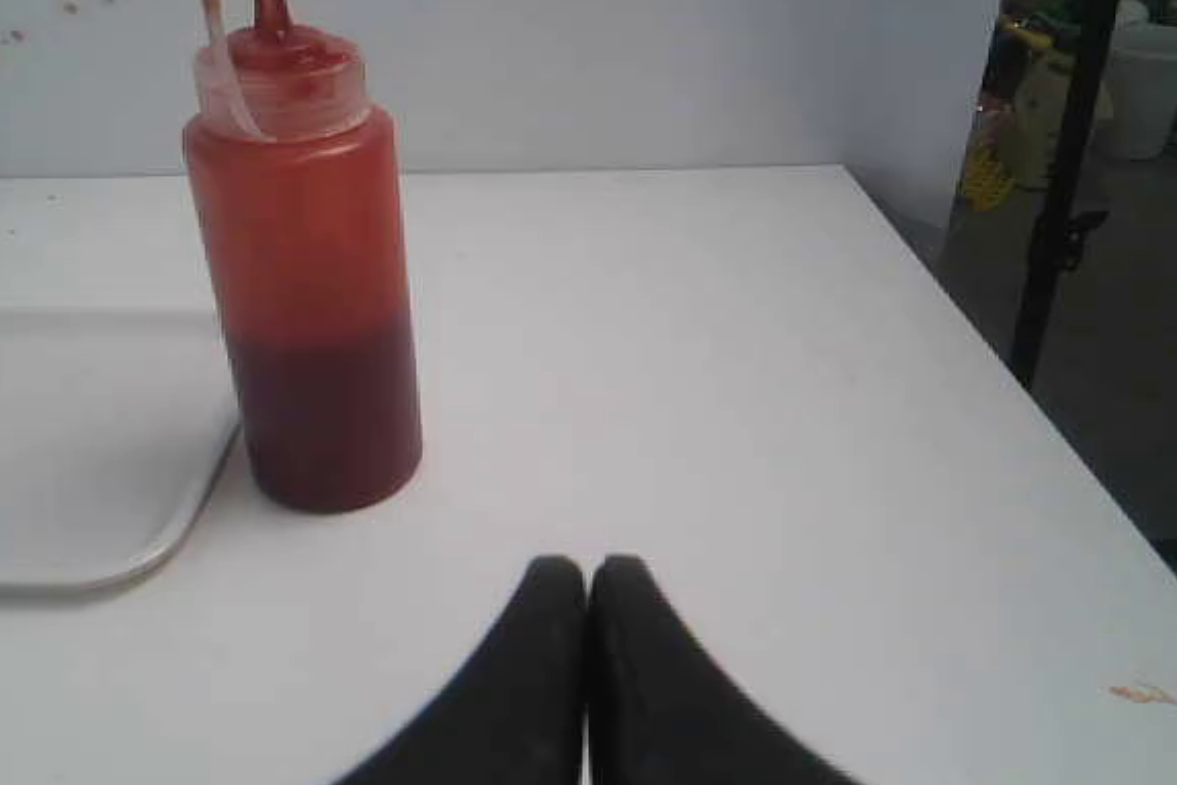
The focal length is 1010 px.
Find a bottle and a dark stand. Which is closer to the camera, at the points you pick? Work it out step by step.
Bottle: pixel (308, 277), depth ≈ 33.8 cm
Dark stand: pixel (1067, 156), depth ≈ 70.8 cm
Compare the depths: 33.8 < 70.8
Answer: bottle
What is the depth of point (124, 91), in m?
0.655
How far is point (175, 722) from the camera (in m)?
0.311
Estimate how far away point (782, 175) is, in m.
0.710
